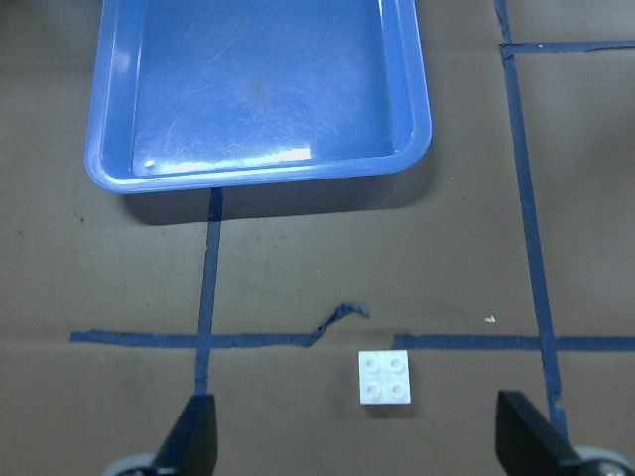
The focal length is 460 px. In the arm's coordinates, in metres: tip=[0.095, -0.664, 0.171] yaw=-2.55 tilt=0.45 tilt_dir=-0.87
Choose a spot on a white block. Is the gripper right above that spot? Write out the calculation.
White block: pixel (384, 381)
Spot straight below the gripper: (352, 401)
Gap right in the image ≈ 0.021 m
Gap up in the image ≈ 0.011 m
Image right, in the arm's axes = (cos(yaw), sin(yaw)) = (cos(-2.55), sin(-2.55)) = (-0.830, -0.558)
Image up, in the arm's axes = (-sin(yaw), cos(yaw)) = (0.558, -0.830)
Move = gap right × image right + gap up × image up = 0.021 × (-0.830, -0.558) + 0.011 × (0.558, -0.830) = (-0.011, -0.021) m
Goal = tip + move = (0.095, -0.664) + (-0.011, -0.021) = (0.084, -0.685) m
Length of the move = √((-0.011)² + (-0.021)²) = 0.024 m
Lined up (within 0.02 m)? 0.024 ≥ 0.02, so no
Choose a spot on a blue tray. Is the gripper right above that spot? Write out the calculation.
Blue tray: pixel (219, 93)
Spot straight below the gripper: (352, 401)
Gap right in the image ≈ -0.104 m
Gap up in the image ≈ 0.251 m
Image right, in the arm's axes = (cos(yaw), sin(yaw)) = (cos(-2.55), sin(-2.55)) = (-0.830, -0.558)
Image up, in the arm's axes = (-sin(yaw), cos(yaw)) = (0.558, -0.830)
Move = gap right × image right + gap up × image up = -0.104 × (-0.830, -0.558) + 0.251 × (0.558, -0.830) = (0.226, -0.150) m
Goal = tip + move = (0.095, -0.664) + (0.226, -0.150) = (0.321, -0.814) m
Length of the move = √(0.226² + (-0.150)²) = 0.271 m
Lined up (within 0.02 m)? 0.271 ≥ 0.02, so no
